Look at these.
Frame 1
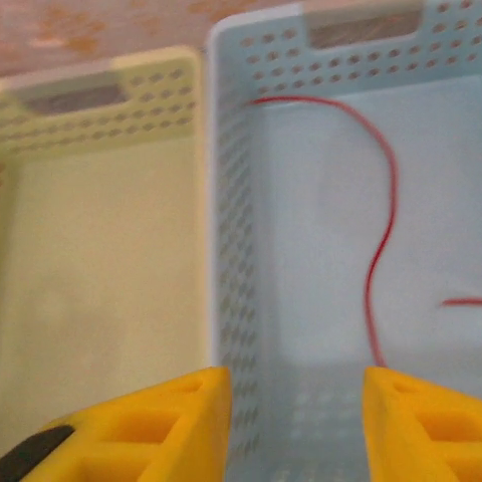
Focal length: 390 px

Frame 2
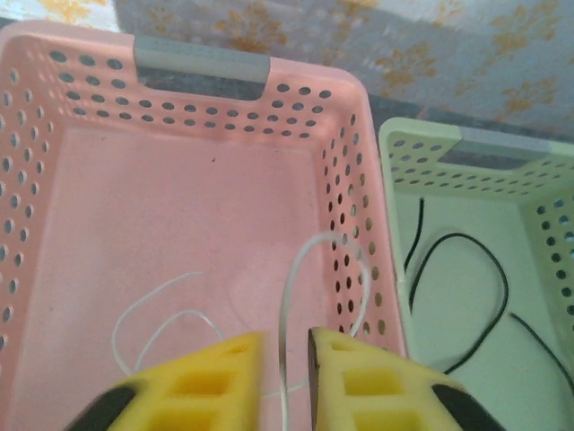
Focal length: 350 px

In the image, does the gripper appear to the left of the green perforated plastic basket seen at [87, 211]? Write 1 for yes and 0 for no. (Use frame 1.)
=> 0
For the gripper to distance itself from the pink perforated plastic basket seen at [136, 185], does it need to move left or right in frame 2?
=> right
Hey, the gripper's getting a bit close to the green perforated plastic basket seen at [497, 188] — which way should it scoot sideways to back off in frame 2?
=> left
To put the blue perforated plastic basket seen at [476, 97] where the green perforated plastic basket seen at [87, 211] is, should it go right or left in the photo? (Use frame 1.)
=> left
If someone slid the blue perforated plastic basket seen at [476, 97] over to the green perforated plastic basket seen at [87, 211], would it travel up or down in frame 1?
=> down
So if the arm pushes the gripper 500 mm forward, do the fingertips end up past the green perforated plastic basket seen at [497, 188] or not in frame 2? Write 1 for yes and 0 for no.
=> 1
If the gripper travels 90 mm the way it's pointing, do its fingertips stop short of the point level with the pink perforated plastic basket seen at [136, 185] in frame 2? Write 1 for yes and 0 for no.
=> 1
